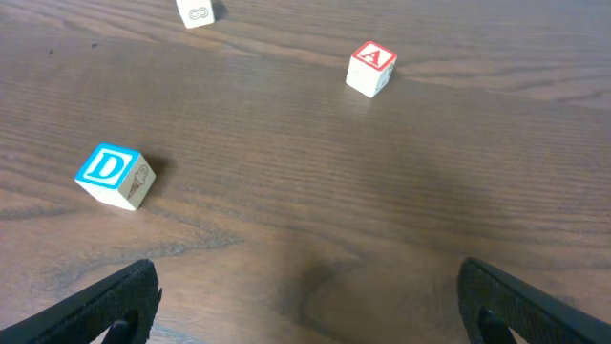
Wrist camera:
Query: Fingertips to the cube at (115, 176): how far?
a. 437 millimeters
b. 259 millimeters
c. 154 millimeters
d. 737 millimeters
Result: c.
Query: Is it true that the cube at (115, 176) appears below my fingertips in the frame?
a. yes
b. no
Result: b.
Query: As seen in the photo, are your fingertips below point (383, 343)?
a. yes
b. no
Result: b.
